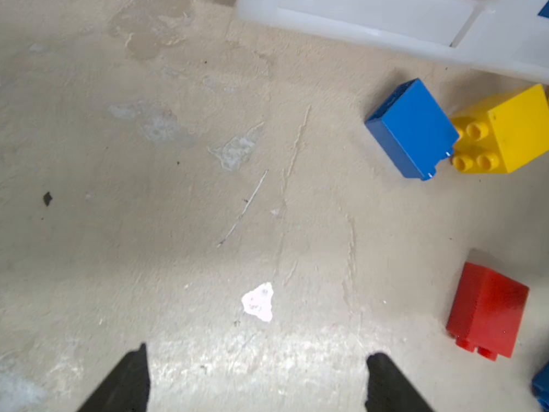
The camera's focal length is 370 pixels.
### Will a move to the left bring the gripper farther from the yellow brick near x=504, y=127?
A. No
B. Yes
B. Yes

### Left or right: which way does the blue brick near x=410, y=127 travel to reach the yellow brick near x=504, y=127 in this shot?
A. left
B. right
B. right

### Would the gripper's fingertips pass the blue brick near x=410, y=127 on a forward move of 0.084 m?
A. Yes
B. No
B. No

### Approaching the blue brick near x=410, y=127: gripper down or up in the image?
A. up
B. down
A. up

